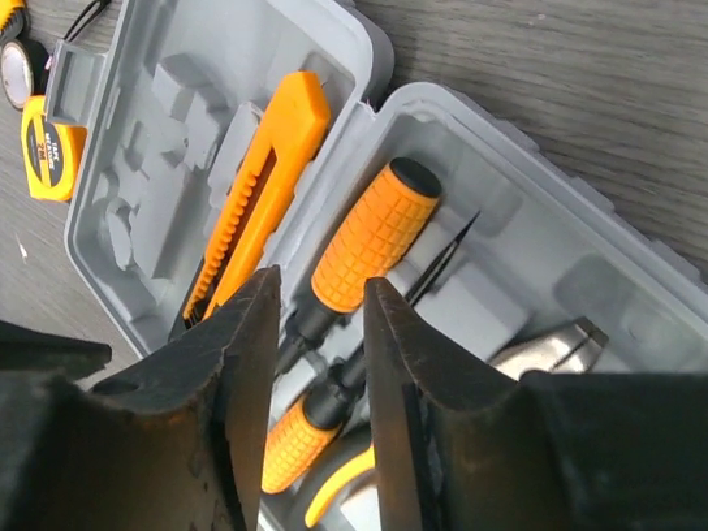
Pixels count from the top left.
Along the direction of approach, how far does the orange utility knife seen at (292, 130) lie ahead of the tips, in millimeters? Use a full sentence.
The approach-axis offset between the TCP and the orange utility knife seen at (292, 130) is 60 mm.
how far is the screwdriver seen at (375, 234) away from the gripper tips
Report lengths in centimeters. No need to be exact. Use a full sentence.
Distance from the claw tips to the screwdriver seen at (375, 234) is estimated at 3 cm.
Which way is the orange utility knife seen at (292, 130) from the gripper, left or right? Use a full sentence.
Measured against the claw, the orange utility knife seen at (292, 130) lies left.
